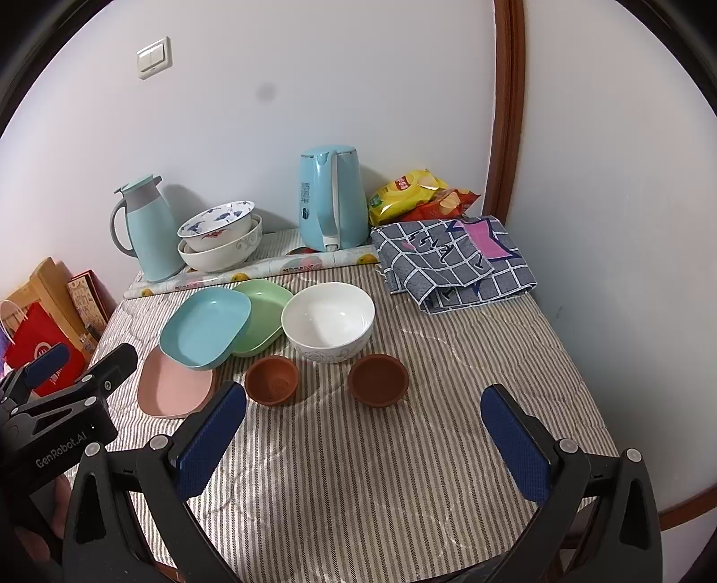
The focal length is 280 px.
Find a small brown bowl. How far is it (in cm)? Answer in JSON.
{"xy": [377, 377], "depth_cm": 33.2}
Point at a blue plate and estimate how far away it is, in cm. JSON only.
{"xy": [197, 337], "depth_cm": 36.3}
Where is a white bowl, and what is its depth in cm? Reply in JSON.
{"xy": [327, 320], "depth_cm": 40.1}
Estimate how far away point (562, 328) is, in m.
0.497
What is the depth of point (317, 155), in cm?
39.6
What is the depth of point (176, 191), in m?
0.516
